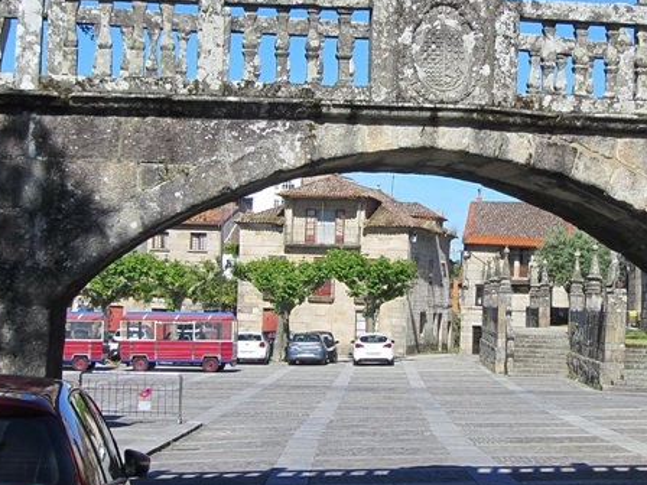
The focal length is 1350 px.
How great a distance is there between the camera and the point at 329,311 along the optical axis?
215ft

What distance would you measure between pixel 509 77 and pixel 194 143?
249 cm

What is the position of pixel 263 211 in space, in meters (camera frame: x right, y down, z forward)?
(-3.02, -1.58, 68.80)

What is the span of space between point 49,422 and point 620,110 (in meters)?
6.59

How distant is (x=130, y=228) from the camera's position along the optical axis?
10.1 meters

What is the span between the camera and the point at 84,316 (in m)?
48.5

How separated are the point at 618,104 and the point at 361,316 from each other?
54.1 metres

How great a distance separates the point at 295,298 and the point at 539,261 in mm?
12067

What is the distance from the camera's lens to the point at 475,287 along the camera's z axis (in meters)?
76.3

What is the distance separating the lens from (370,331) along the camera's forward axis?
62827 mm

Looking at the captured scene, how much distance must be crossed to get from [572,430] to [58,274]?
49.8ft

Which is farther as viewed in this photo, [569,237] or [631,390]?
[569,237]

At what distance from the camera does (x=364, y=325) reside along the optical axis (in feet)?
212

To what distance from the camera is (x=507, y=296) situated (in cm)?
4713

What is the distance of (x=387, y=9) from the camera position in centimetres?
1044

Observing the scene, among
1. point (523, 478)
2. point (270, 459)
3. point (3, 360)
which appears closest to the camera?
point (3, 360)

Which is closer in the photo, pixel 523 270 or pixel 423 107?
pixel 423 107

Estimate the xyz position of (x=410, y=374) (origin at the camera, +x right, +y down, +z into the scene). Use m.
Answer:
(2.94, 4.44, 45.52)

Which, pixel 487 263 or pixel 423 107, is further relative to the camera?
pixel 487 263

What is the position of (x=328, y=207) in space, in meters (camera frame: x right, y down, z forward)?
(0.25, -1.71, 65.37)

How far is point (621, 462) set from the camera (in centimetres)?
1792

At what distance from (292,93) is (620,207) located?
2.78 m

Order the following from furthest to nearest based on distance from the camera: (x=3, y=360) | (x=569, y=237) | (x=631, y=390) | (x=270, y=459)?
(x=569, y=237)
(x=631, y=390)
(x=270, y=459)
(x=3, y=360)
